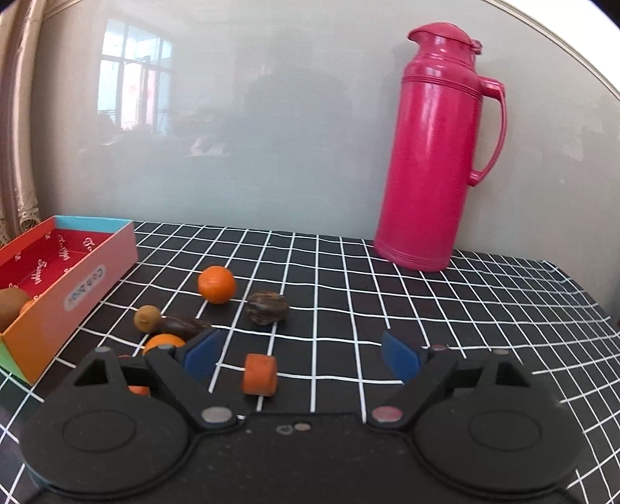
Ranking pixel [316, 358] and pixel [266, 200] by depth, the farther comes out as pixel [266, 200].
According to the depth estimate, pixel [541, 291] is 15.2 inches from the camera.
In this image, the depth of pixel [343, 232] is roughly 20.5 inches.
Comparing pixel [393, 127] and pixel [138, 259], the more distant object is pixel [393, 127].
